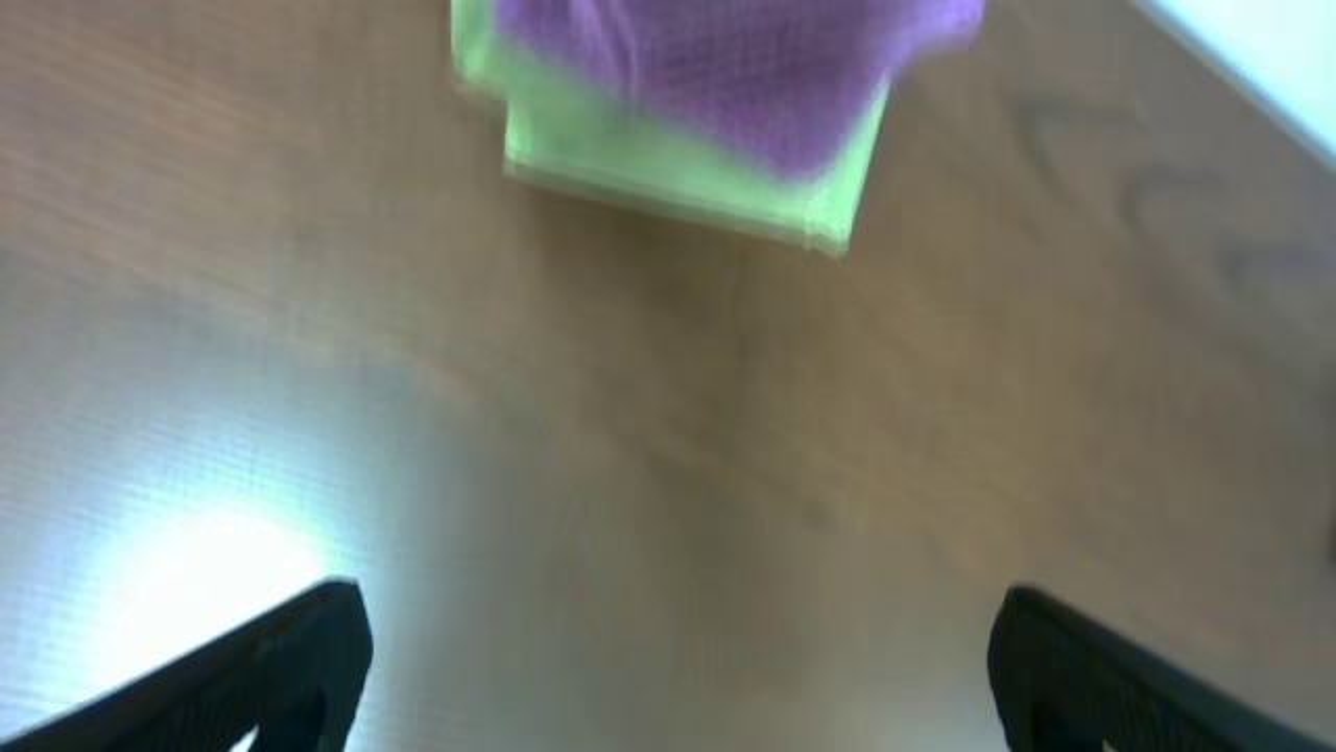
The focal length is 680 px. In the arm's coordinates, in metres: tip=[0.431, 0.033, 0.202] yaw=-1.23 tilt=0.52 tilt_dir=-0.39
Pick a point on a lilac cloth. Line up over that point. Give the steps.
Lilac cloth: at (762, 72)
Spot straight below the gripper: (493, 419)
Offset right in the picture ≈ 0.079 m
Offset up in the picture ≈ 0.126 m
Picture right, in the arm's axes = (cos(yaw), sin(yaw)) = (cos(-1.23), sin(-1.23)) = (0.334, -0.942)
Picture up, in the arm's axes = (-sin(yaw), cos(yaw)) = (0.942, 0.334)
Move = offset right × picture right + offset up × picture up = 0.079 × (0.334, -0.942) + 0.126 × (0.942, 0.334) = (0.145, -0.032) m
Target = tip + move = (0.431, 0.033) + (0.145, -0.032) = (0.576, 0.001) m
Length of the move = √(0.145² + (-0.032)²) = 0.148 m
Already lined up (within 0.02 m)? 0.148 ≥ 0.02, so no
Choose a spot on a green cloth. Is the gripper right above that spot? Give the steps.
Green cloth: at (591, 147)
Spot straight below the gripper: (493, 419)
Offset right in the picture ≈ 0.032 m
Offset up in the picture ≈ 0.108 m
Picture right, in the arm's axes = (cos(yaw), sin(yaw)) = (cos(-1.23), sin(-1.23)) = (0.334, -0.942)
Picture up, in the arm's axes = (-sin(yaw), cos(yaw)) = (0.942, 0.334)
Move = offset right × picture right + offset up × picture up = 0.032 × (0.334, -0.942) + 0.108 × (0.942, 0.334) = (0.112, 0.006) m
Target = tip + move = (0.431, 0.033) + (0.112, 0.006) = (0.543, 0.039) m
Length of the move = √(0.112² + 0.006²) = 0.112 m
Lined up (within 0.02 m)? 0.112 ≥ 0.02, so no
